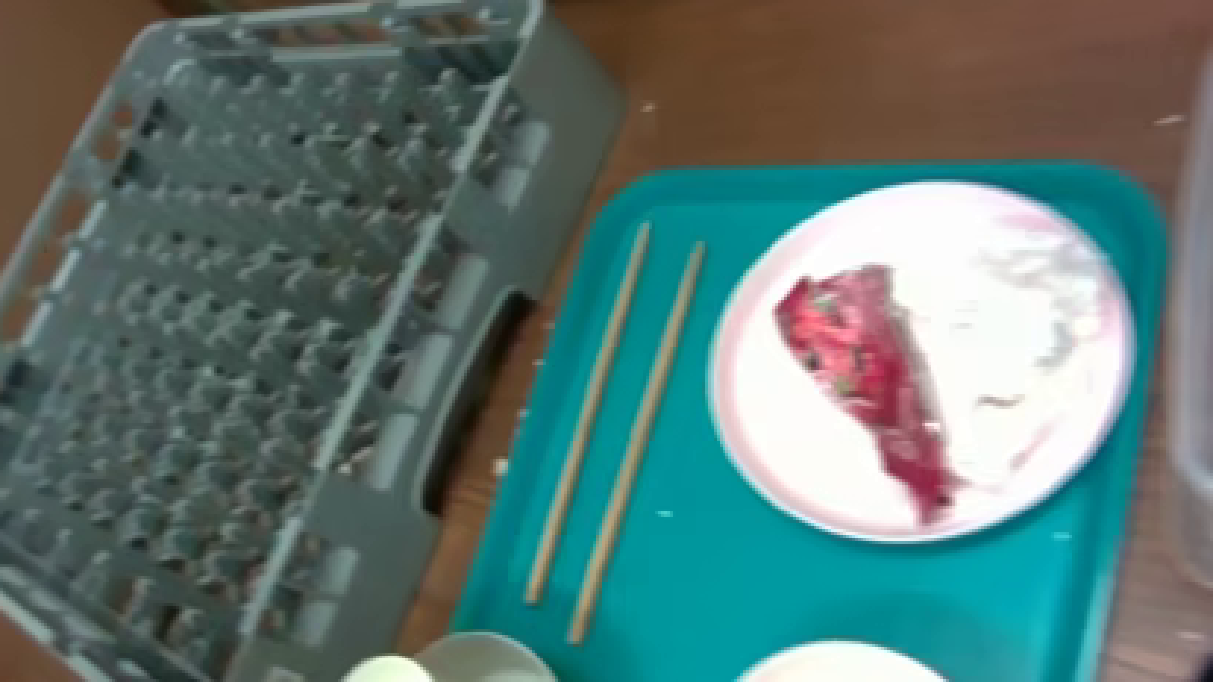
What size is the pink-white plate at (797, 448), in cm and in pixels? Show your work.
Actual size ≈ 18.5 cm
Edge pixels: (712, 363), (1132, 363)
Size in pixels = 1132 - 712 = 420 px
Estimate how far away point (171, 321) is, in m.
0.801
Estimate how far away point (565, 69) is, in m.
0.601
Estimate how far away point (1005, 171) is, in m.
0.465
